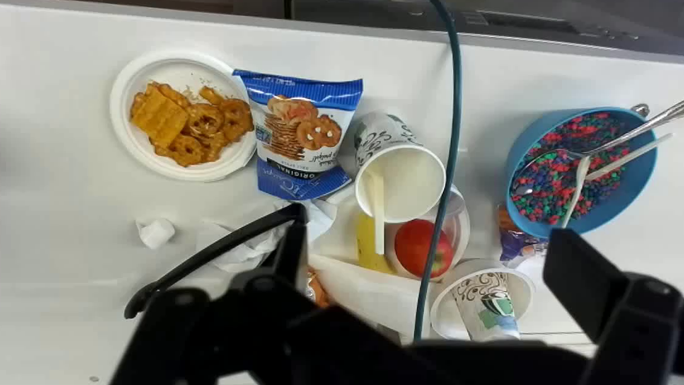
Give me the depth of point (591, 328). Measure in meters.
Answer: 0.130 m
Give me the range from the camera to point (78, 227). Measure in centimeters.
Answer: 54.5 cm
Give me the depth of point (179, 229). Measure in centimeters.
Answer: 56.3 cm
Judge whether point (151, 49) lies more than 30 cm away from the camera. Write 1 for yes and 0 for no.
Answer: 1
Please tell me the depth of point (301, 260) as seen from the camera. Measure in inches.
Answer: 5.4 in
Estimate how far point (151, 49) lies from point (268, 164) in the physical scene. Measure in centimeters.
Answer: 16.0 cm
